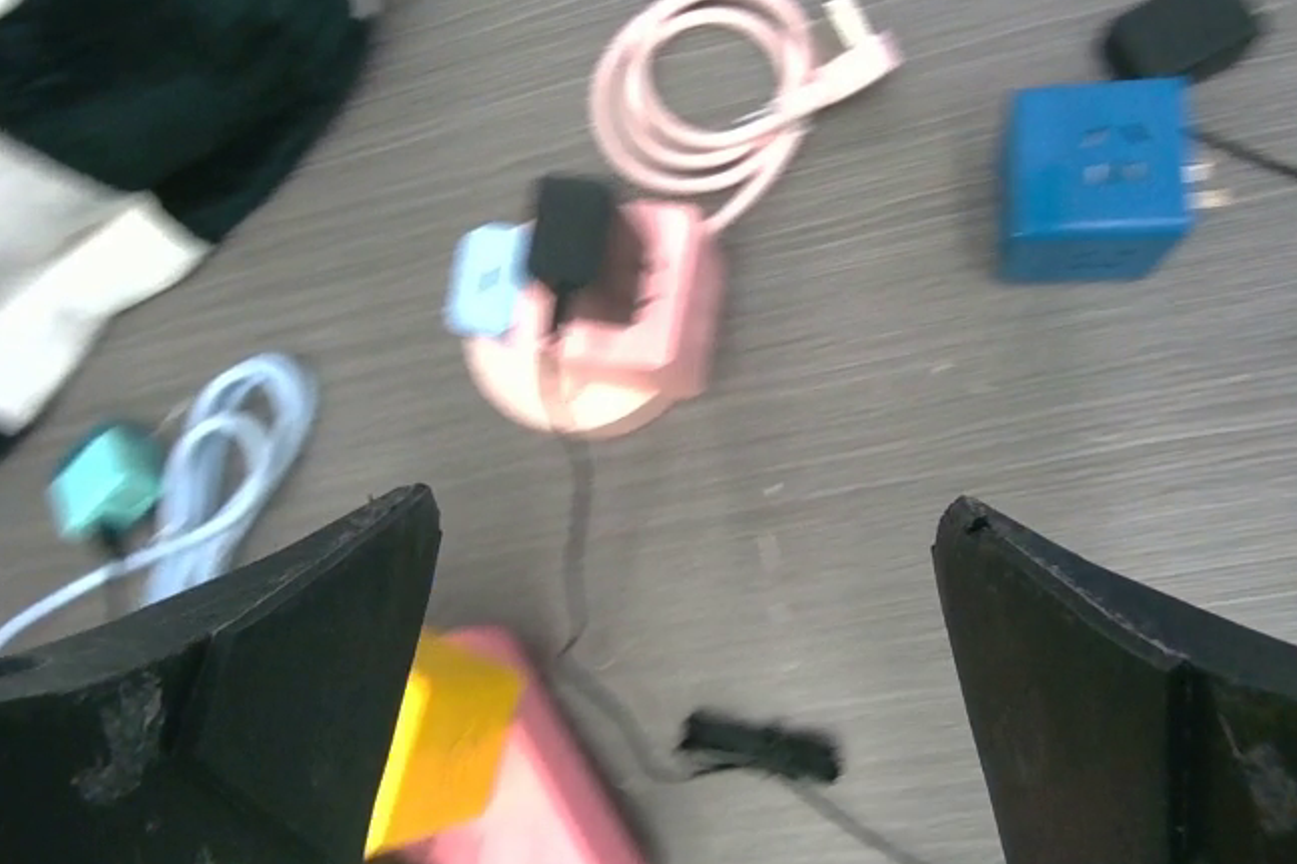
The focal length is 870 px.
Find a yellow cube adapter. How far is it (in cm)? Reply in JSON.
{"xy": [464, 686], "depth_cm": 30.6}
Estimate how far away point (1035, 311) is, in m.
0.36
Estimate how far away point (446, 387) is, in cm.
41.0
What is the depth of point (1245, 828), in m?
0.07
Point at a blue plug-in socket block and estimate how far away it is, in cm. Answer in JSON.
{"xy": [488, 269], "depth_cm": 33.3}
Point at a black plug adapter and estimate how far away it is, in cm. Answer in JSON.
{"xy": [1185, 35], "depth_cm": 34.1}
